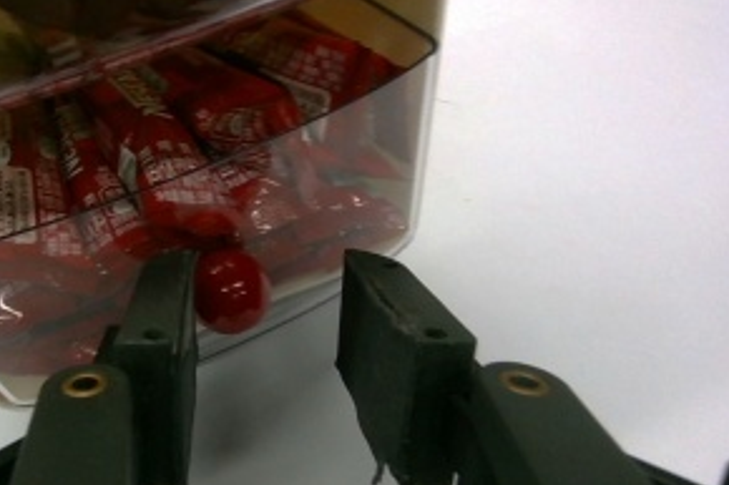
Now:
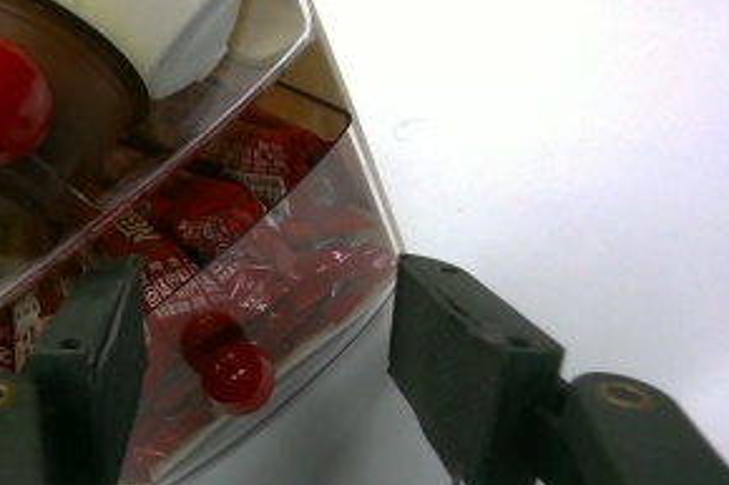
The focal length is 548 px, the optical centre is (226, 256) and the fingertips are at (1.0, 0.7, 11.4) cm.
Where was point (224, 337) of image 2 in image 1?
[223, 244]
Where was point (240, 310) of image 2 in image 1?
[244, 222]
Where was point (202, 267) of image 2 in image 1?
[213, 162]
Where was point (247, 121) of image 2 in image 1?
[300, 23]
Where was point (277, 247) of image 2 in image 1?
[303, 166]
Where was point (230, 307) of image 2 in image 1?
[235, 215]
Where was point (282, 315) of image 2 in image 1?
[281, 243]
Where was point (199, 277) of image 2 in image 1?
[210, 172]
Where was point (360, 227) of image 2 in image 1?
[386, 177]
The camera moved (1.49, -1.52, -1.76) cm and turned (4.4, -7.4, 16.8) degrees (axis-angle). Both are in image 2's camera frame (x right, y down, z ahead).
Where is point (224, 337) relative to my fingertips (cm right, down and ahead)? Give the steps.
In image 1: (223, 244)
Lens distortion: small
Without the rotation = (223, 244) rotated by (-4.4, 7.4, -16.8) degrees = (296, 277)
Parallax in x = 296 - 224 = 72 px
Pixels from centre = 296 - 226 = 70 px
Depth = (focal length · move right - pixels from centre · move ahead) / parallax = (548 · 1.49 - 70 · (-1.76)) / 72 = (816.52 - (-123.2)) / 72 = 939.72 / 72 = 13.1 cm
Right of the camera = (x - centre x) · depth / focal length = (224 - 226) · 13.1 / 548 = 0.0 cm
Down from the camera = (y - centre y) · depth / focal length = (337 - 256) · 13.1 / 548 = 1.9 cm
From the fingertips = (right, down, depth) - fingertips = (0.0, 1.9, 13.1) - (1.0, 0.7, 11.4) = (-1.0, 1.2, 1.7) cm
Would closing now pinch that exact spot? maybe
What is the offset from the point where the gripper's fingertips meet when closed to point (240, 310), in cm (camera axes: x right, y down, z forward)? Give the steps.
In image 1: (244, 222)
Lens distortion: small
Without the rotation = (244, 222) rotated by (-4.4, 7.4, -16.8) degrees = (310, 249)
Parallax in x = 310 - 240 = 70 px
Pixels from centre = 310 - 226 = 84 px
Depth = (focal length · move right - pixels from centre · move ahead) / parallax = (548 · 1.49 - 84 · (-1.76)) / 70 = (816.52 - (-147.84)) / 70 = 964.36 / 70 = 13.8 cm
Right of the camera = (x - centre x) · depth / focal length = (240 - 226) · 13.8 / 548 = 0.4 cm
Down from the camera = (y - centre y) · depth / focal length = (310 - 256) · 13.8 / 548 = 1.4 cm
From the fingertips = (right, down, depth) - fingertips = (0.4, 1.4, 13.8) - (1.0, 0.7, 11.4) = (-0.6, 0.7, 2.4) cm
Would closing now pinch that exact spot? no
